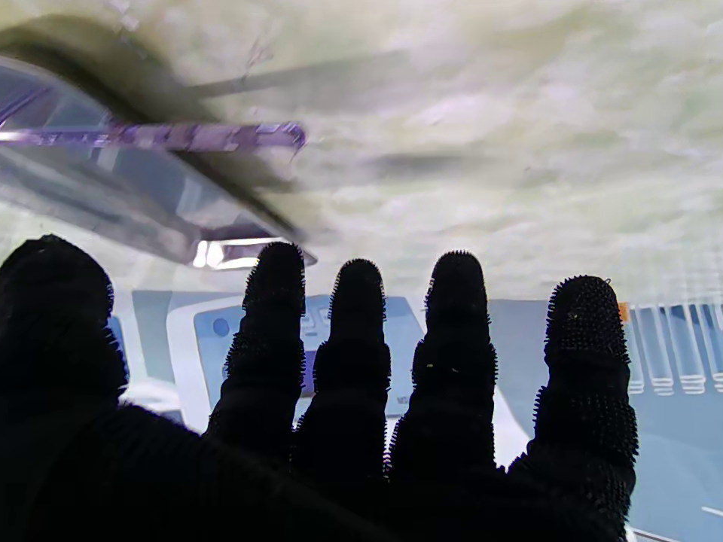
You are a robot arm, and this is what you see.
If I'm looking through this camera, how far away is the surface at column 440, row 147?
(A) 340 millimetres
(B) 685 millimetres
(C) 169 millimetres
C
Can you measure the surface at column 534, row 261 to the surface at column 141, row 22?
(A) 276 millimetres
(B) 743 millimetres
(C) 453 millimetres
A
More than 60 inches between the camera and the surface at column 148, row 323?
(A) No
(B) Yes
A
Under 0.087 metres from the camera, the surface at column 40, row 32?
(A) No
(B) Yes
A
